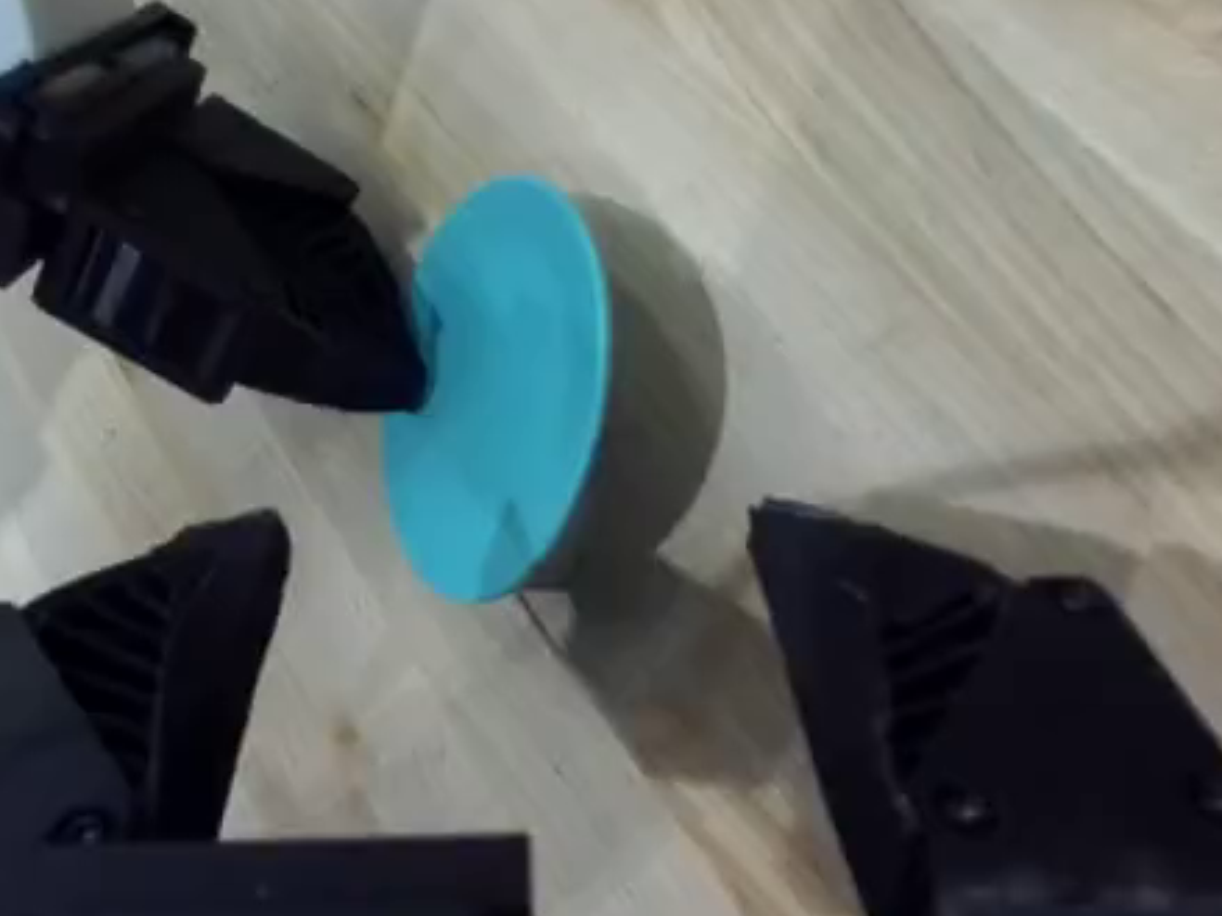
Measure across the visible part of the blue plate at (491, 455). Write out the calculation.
Actual size ≈ 11.4 cm
Edge pixels: (457, 599), (544, 182)
Size in the image = √((544 − 457)² + (599 − 182)²) = 426 px
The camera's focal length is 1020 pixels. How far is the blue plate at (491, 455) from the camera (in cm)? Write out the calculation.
Depth = focal length × actual size / size in the image = 1020 × 11.4 / 426 = 27.3 cm
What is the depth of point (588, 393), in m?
0.246
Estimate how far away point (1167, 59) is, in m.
0.217
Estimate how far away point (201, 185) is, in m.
0.272
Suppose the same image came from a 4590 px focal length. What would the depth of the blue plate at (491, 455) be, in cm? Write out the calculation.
Depth = focal length × actual size / size in the image = 4590 × 11.4 / 426 = 122.8 cm
